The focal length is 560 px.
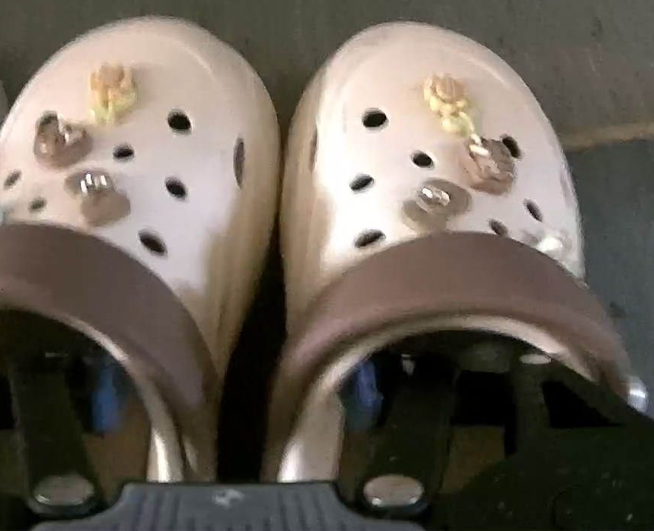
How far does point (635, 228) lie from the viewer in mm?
249

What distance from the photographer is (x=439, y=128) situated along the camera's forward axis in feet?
0.506

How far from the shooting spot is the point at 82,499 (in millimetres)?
57

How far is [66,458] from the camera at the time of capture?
64 millimetres

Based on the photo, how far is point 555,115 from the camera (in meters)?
0.268

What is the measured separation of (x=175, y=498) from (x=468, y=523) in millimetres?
33

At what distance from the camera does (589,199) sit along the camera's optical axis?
253 millimetres

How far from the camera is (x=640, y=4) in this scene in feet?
1.010

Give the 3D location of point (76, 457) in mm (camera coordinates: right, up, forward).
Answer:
(-31, -25, 65)

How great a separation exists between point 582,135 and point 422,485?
25.0 cm

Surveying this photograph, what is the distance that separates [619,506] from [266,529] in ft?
0.134

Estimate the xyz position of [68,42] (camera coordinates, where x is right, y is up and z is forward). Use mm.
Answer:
(-138, 120, 268)

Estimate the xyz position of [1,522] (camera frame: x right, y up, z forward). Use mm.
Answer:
(-33, -29, 50)

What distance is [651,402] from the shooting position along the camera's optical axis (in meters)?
0.221

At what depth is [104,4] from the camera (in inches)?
10.96
